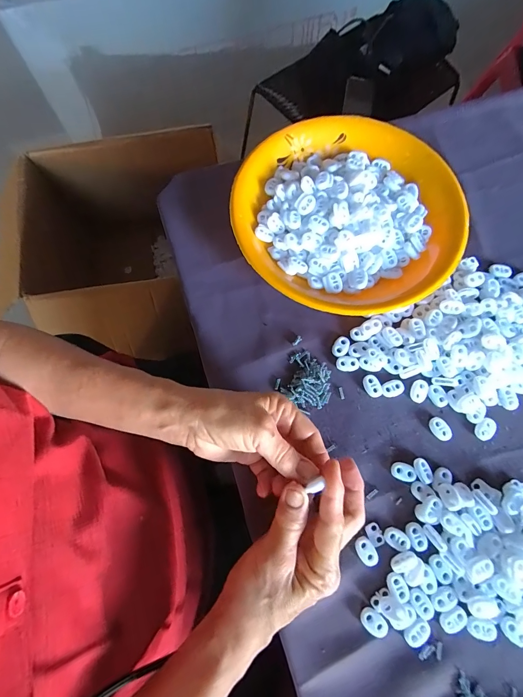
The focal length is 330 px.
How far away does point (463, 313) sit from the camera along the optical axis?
343mm

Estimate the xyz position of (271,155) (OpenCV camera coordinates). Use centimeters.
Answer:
(1.1, -22.0, 37.9)

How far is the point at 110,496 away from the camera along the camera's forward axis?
26.6 centimetres

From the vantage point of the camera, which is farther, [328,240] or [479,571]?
[328,240]

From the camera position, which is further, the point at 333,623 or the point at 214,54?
the point at 214,54

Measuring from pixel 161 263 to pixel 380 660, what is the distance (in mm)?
928

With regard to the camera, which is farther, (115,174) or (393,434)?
(115,174)

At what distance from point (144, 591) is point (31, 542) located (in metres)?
0.11

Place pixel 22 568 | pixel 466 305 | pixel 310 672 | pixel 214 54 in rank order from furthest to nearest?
pixel 214 54, pixel 466 305, pixel 310 672, pixel 22 568

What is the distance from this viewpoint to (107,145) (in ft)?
2.36

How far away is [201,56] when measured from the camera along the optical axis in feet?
6.29

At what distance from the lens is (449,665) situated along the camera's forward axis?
10.49 inches

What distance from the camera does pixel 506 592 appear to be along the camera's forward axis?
10.59 inches

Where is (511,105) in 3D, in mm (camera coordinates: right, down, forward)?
(327, -318, 437)

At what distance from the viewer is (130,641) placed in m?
0.26

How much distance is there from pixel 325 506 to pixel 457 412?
0.18 meters

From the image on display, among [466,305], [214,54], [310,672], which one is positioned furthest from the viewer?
[214,54]

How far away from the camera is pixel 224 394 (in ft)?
0.84

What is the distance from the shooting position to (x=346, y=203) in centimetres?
35.5

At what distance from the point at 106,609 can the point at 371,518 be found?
22.3cm

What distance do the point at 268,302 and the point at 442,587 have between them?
30.2cm

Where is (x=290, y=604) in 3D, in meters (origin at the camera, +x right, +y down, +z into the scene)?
(0.019, 0.167, 0.217)

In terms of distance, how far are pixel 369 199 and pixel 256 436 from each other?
284 mm
